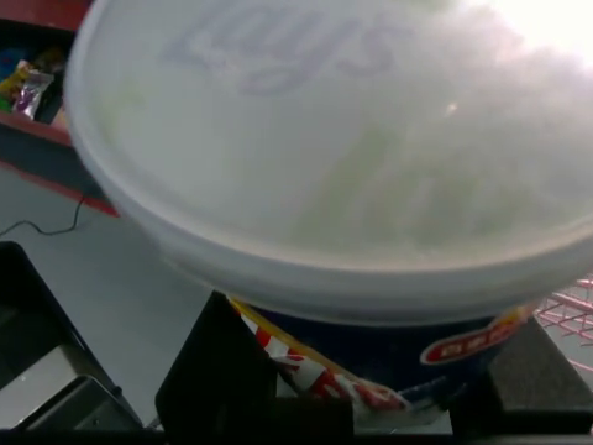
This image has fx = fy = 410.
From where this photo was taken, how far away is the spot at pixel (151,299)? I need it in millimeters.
Approximately 1338 millimeters
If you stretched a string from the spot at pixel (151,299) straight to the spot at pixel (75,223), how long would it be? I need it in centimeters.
Approximately 49.3 centimeters
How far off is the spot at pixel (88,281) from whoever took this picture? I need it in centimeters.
Approximately 145.1 centimeters
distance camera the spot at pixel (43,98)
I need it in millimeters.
Approximately 1138 millimeters
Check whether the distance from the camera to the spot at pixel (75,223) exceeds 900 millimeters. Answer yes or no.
Yes
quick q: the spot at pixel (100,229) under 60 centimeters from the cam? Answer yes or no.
No
